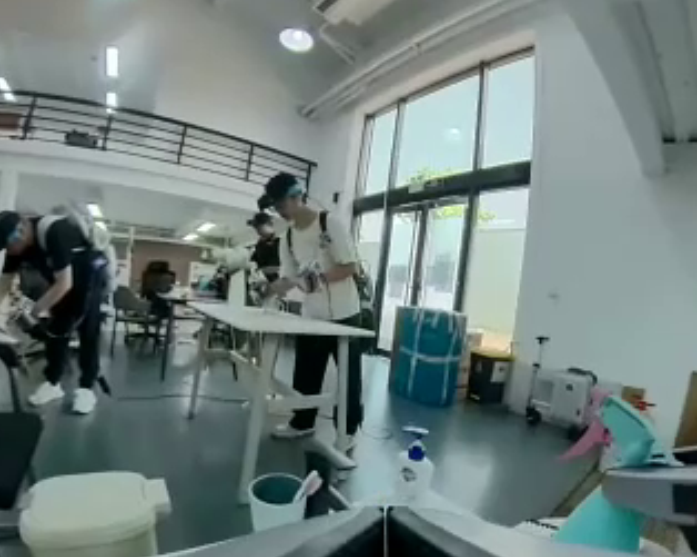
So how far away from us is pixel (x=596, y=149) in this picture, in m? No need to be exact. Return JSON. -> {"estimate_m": 2.7}
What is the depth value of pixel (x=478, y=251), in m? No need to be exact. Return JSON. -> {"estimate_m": 4.0}
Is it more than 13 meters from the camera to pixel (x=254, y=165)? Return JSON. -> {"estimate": false}
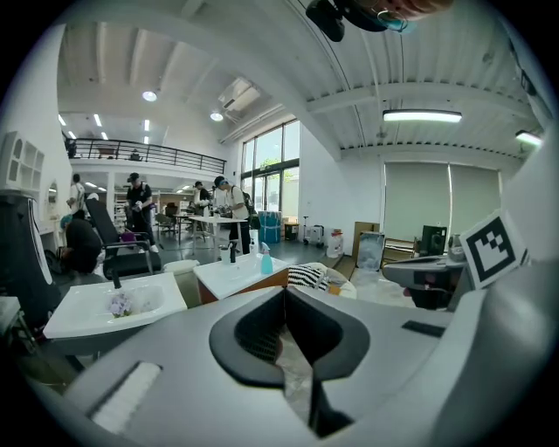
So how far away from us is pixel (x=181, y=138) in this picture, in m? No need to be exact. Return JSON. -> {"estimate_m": 4.4}
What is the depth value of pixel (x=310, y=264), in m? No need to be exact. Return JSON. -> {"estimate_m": 1.6}
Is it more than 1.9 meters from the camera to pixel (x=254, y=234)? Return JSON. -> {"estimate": true}
